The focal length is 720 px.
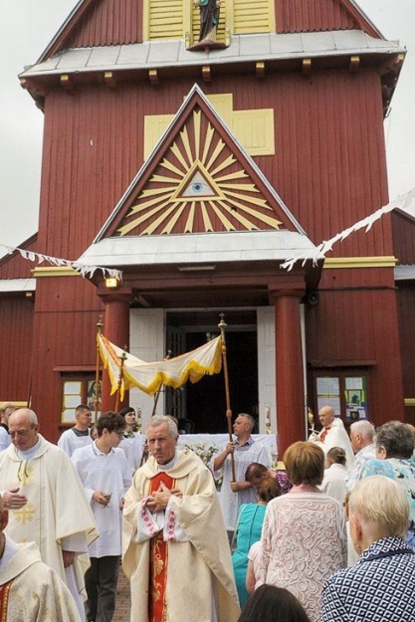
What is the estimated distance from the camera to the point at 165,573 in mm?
4966

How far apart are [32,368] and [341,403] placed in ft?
22.5

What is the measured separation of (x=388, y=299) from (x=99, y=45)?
941 centimetres

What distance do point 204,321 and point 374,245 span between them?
423 cm

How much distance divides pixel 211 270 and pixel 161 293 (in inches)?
56.0

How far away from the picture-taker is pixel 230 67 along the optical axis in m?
16.6

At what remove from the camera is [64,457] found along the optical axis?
5.65 m

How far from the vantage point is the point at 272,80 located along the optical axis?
54.8 feet

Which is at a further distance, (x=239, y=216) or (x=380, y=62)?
(x=380, y=62)

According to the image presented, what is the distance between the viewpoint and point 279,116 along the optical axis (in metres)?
16.6

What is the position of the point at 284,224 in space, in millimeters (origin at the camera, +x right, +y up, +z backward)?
(1397, 1588, -13164)

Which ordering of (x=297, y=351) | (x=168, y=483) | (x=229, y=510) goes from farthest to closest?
(x=297, y=351) > (x=229, y=510) > (x=168, y=483)

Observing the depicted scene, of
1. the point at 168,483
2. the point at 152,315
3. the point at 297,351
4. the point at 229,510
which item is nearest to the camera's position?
the point at 168,483

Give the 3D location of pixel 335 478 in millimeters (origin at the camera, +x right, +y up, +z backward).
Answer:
(1137, -1479, -6490)

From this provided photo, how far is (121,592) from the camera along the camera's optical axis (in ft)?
28.9

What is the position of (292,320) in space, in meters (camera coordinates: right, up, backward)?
(1.50, -0.17, -12.84)

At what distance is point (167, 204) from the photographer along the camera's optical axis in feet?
44.4

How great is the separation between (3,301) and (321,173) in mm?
8618

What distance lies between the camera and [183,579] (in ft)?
16.0

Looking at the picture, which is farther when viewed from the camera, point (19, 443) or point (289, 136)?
point (289, 136)

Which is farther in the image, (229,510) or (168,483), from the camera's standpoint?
(229,510)

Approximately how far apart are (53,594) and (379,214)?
5.18 m

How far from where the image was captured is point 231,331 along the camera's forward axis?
1837 centimetres
